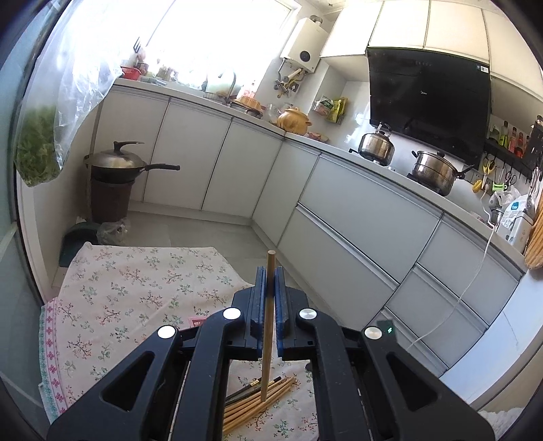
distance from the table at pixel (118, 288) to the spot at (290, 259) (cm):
96
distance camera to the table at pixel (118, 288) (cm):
38
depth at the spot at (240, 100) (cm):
130
